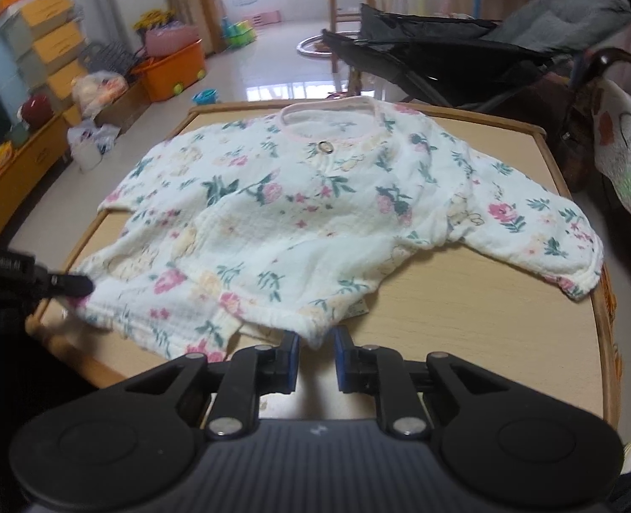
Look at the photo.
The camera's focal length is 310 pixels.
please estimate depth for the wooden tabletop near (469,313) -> The distance between the camera and the wooden tabletop near (469,313) comes out to 0.179 m.
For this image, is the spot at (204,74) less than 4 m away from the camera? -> Yes.
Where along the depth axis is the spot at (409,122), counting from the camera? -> In camera coordinates, the spot at (409,122) has a depth of 0.292 m.
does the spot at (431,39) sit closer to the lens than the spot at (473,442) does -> No.
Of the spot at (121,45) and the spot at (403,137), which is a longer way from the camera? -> As for the spot at (121,45) and the spot at (403,137), the farther away is the spot at (121,45).
